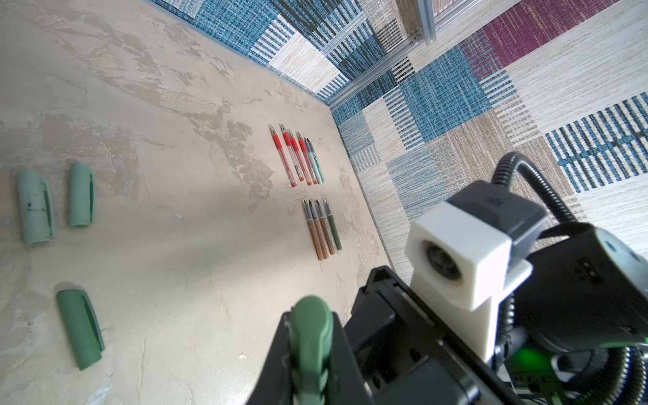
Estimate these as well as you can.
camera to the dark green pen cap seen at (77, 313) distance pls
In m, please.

0.178 m

